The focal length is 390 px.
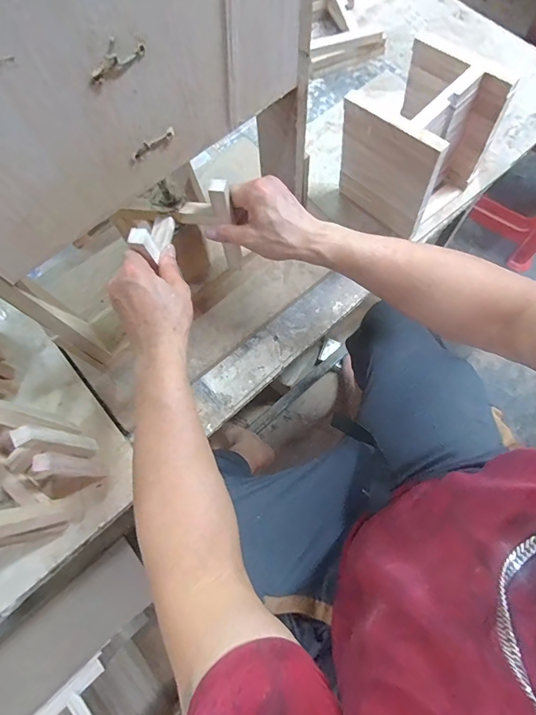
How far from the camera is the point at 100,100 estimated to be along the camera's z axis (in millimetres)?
290

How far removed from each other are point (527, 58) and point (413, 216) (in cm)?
46.2

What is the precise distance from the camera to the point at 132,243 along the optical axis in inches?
16.40

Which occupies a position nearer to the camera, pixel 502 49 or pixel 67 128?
pixel 67 128

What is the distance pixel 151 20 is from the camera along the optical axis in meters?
0.276

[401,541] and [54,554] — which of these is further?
[54,554]

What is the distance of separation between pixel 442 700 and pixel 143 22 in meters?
0.429

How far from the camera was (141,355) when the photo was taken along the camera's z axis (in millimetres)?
409

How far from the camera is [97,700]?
527mm

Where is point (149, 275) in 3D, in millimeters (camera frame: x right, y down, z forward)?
(-124, -86, 409)

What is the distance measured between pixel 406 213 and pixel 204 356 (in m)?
0.368

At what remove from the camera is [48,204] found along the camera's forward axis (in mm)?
321

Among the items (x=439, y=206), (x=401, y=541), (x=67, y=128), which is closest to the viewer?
(x=67, y=128)

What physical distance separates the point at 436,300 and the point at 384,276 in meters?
0.061

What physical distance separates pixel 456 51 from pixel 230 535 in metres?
0.653

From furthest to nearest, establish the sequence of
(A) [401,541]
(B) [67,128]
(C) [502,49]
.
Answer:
(C) [502,49] > (A) [401,541] > (B) [67,128]

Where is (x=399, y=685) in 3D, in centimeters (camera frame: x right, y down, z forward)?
(6.5, 16.3, 19.4)

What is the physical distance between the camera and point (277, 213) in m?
0.436

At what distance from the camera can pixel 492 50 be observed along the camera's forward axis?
2.409 ft

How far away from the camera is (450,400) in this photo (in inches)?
24.09

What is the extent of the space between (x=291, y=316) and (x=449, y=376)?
277 mm

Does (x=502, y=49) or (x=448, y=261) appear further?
(x=502, y=49)

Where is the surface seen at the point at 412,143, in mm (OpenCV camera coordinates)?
(180, -266, 485)
